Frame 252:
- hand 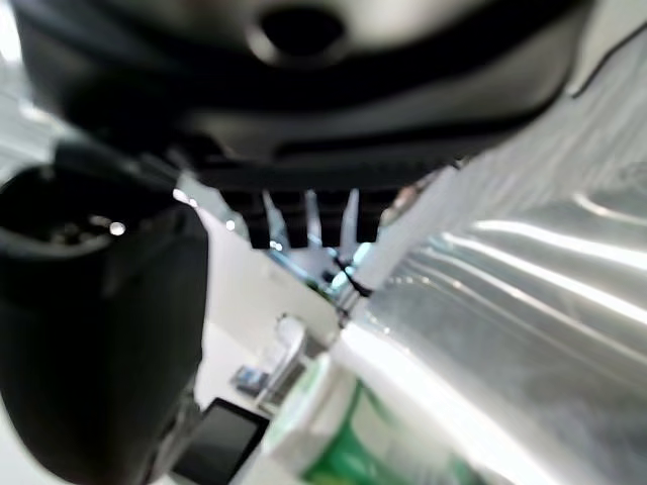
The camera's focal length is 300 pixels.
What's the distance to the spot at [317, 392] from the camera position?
I'd estimate 12.7 centimetres.

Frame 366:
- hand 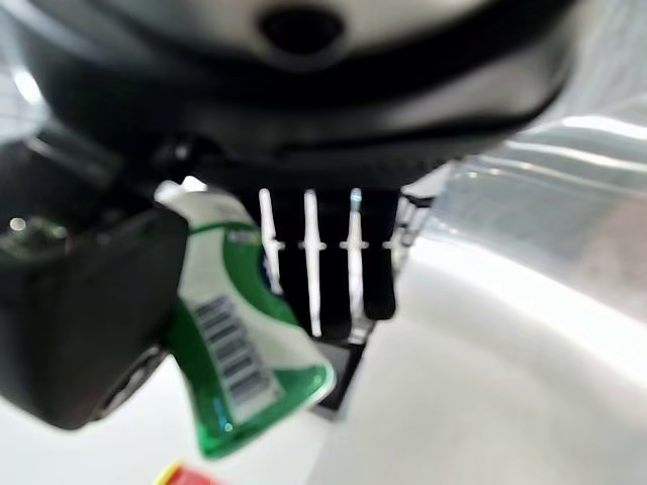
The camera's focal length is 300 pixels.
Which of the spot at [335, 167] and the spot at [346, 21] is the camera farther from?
I think the spot at [335, 167].

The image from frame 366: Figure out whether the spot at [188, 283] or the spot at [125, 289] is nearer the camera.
The spot at [125, 289] is the nearer one.

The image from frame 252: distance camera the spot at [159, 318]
I'd say 7.1 centimetres.

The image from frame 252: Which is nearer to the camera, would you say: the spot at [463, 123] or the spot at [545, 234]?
The spot at [463, 123] is nearer.

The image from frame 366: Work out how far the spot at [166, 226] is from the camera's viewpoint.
About 6.4 centimetres from the camera.

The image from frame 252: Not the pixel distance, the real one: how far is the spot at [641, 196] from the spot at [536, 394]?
15.3 centimetres

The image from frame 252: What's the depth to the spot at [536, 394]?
17.3 centimetres.

